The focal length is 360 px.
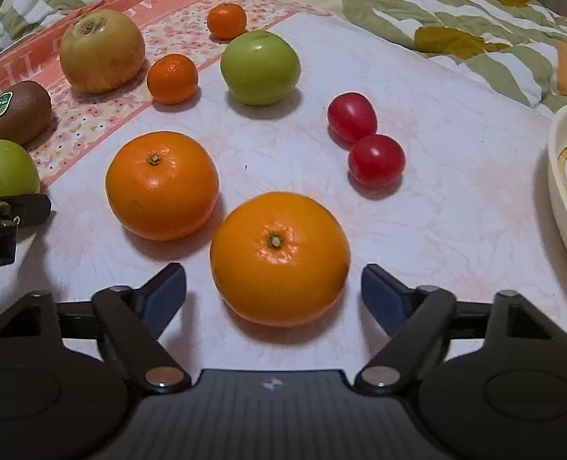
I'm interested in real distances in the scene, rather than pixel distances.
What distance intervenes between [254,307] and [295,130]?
0.132 m

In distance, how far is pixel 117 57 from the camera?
0.761 ft

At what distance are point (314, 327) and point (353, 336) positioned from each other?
0.062ft

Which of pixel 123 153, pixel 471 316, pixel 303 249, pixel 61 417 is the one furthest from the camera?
pixel 123 153

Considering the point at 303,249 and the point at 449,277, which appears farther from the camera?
the point at 449,277

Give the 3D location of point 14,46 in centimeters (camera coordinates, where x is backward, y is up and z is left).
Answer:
(-24.7, 16.5, 25.6)

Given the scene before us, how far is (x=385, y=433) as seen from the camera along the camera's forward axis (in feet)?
0.155

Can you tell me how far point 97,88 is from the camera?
0.244 meters

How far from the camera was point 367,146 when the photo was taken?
0.196 metres

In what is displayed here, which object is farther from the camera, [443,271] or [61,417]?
[443,271]

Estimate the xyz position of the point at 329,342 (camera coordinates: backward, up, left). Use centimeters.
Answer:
(-16.4, -5.2, -2.1)

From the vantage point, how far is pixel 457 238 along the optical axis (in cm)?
19.1

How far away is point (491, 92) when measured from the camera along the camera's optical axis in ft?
0.855

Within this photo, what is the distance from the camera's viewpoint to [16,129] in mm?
207

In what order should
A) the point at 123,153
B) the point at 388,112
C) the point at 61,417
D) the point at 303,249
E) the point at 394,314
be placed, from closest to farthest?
1. the point at 61,417
2. the point at 394,314
3. the point at 303,249
4. the point at 123,153
5. the point at 388,112

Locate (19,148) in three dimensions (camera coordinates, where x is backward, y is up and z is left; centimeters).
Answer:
(-17.9, 4.5, 16.1)

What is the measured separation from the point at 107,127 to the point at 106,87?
0.128 feet

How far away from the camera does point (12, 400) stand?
0.044 metres

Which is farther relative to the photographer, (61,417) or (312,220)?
(312,220)

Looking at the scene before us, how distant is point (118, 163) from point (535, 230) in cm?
24.2

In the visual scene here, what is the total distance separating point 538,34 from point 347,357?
932 mm

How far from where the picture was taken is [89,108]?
24.9 centimetres

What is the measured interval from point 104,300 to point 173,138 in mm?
105
